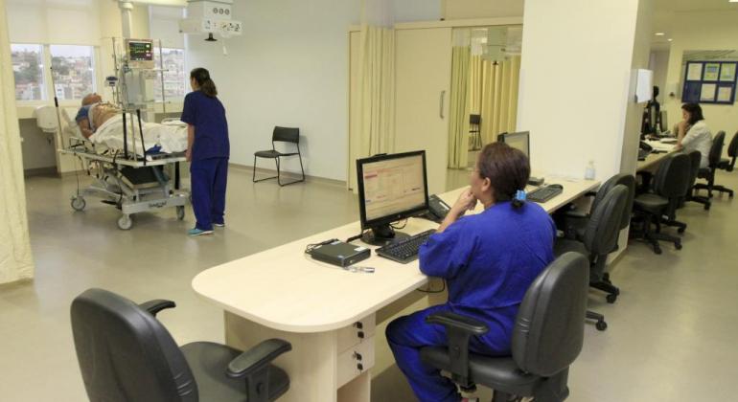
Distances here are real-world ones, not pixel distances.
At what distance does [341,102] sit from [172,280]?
4018mm

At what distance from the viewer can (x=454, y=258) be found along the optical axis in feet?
6.38

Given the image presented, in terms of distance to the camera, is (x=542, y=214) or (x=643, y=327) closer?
(x=542, y=214)

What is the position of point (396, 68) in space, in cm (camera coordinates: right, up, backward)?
(34, 166, -688)

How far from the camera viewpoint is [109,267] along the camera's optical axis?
431 centimetres

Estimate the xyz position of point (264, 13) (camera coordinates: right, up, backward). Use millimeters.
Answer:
(-1513, 2701, -7930)

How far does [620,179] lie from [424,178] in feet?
5.30

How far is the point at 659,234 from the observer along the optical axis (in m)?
5.18

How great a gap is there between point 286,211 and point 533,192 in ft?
10.6

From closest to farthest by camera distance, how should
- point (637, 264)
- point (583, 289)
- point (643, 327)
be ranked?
point (583, 289), point (643, 327), point (637, 264)

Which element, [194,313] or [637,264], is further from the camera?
[637,264]

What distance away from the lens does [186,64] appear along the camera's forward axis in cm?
918

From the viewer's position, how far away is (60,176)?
7793mm

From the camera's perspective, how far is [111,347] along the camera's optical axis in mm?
1420

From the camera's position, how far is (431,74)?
659 centimetres

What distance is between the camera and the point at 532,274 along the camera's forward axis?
6.38ft

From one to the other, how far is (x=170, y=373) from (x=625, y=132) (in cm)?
384

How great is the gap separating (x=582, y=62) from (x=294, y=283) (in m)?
3.18

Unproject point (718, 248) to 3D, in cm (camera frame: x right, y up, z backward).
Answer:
(327, -44, -515)

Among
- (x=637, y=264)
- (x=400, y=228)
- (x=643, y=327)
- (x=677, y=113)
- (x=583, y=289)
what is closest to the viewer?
(x=583, y=289)

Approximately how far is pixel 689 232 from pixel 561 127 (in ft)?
7.77

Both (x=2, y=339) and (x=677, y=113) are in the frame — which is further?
(x=677, y=113)

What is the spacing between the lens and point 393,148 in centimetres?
708
